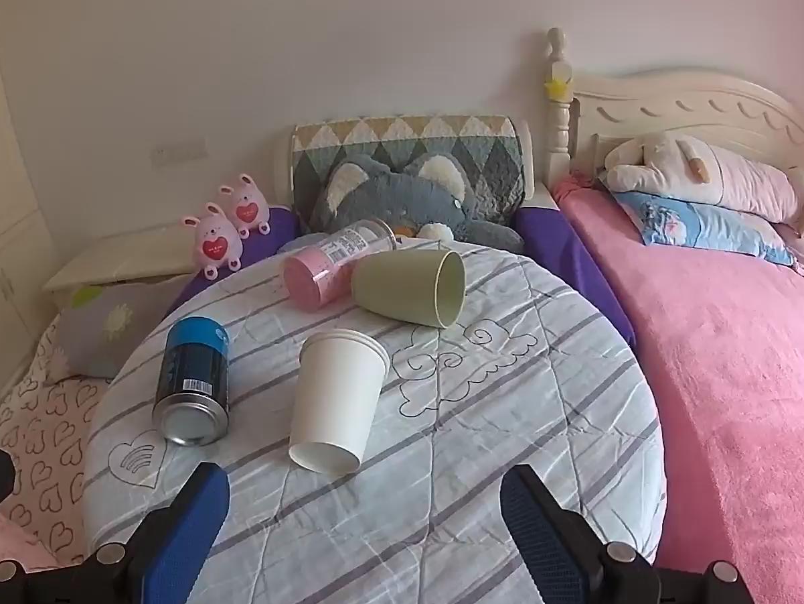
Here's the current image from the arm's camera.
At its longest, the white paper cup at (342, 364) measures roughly 4.4 in.
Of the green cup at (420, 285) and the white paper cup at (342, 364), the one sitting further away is the green cup.
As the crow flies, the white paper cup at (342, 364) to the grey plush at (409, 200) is 31.5 in.
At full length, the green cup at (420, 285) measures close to 4.8 in.
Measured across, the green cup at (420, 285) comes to 2.8 in.
